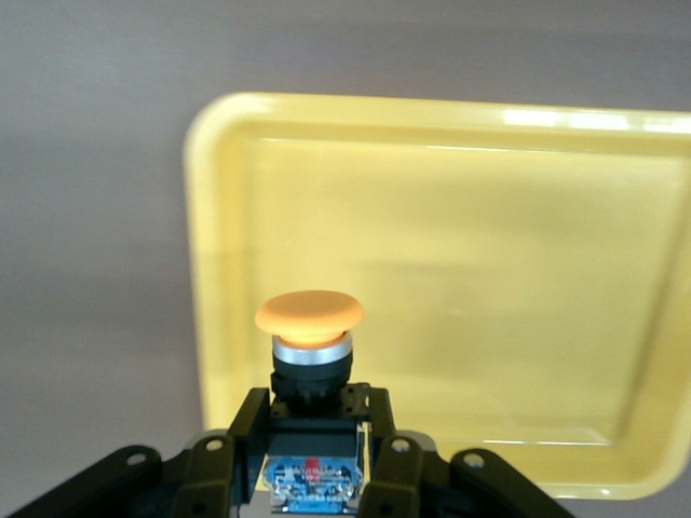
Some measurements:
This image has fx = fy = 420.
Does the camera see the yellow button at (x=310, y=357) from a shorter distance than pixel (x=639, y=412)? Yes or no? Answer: yes
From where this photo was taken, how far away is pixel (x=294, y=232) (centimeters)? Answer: 26.8 cm
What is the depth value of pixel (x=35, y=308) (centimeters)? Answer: 28.3 cm
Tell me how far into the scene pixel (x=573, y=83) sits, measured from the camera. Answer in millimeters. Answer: 243 mm
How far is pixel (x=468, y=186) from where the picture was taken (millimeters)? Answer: 261 mm
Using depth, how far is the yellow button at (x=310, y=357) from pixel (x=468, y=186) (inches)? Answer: 6.5 in
